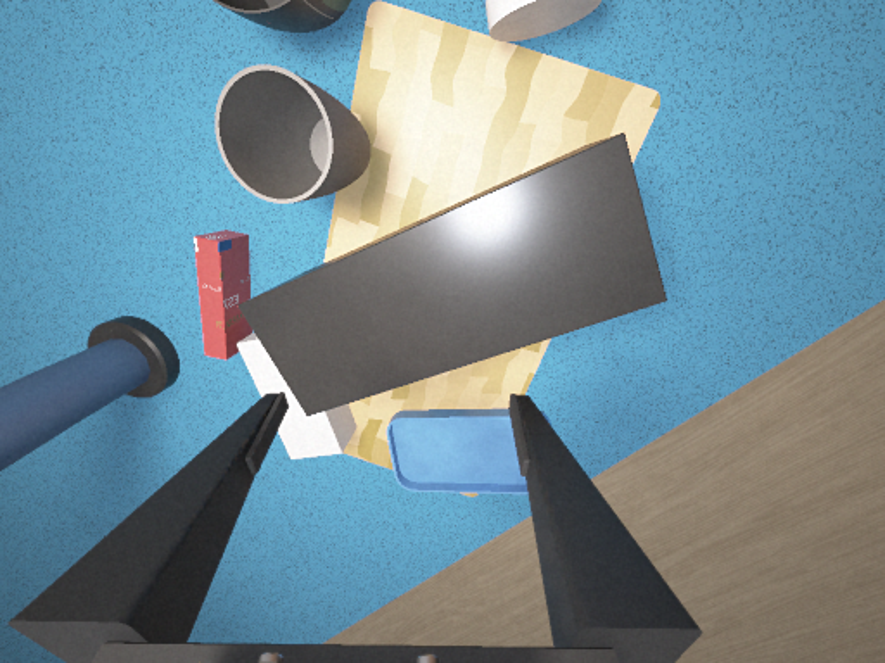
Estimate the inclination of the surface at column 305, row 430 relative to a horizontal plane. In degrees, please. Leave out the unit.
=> 0
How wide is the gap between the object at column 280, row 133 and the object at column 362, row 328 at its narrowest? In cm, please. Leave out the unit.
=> 4.0
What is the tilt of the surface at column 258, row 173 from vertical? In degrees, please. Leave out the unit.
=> 2
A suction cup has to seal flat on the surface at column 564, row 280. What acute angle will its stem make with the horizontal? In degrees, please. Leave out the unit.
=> 90
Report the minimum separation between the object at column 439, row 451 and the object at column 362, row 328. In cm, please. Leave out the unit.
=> 7.1
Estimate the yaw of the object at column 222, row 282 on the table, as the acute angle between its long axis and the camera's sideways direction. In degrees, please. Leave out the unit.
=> 80
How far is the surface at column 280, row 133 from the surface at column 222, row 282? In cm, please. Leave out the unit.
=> 13.3
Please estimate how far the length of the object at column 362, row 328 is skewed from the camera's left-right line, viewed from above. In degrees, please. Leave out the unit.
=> 24
